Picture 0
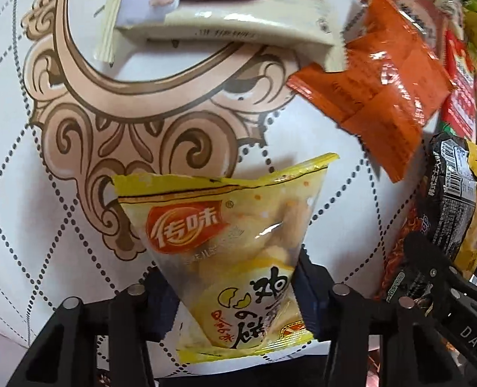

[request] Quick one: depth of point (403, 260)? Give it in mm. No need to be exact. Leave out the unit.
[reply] 152
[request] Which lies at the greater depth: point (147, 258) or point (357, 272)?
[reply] point (357, 272)
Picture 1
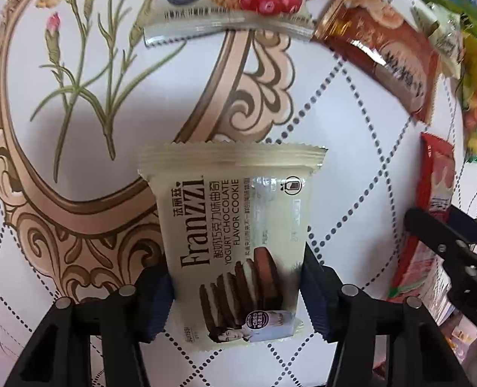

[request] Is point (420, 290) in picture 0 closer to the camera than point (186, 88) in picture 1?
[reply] Nope
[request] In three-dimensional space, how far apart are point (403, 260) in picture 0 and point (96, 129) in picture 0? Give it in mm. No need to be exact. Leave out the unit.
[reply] 244
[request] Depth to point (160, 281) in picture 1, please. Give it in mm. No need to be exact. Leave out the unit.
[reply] 87
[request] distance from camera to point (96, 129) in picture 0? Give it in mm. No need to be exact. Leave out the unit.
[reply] 108
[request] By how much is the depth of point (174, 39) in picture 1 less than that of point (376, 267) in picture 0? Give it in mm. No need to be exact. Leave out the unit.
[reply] 71
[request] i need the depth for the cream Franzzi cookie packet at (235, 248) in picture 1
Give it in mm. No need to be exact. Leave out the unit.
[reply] 94
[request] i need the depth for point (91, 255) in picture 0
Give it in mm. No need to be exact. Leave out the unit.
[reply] 114
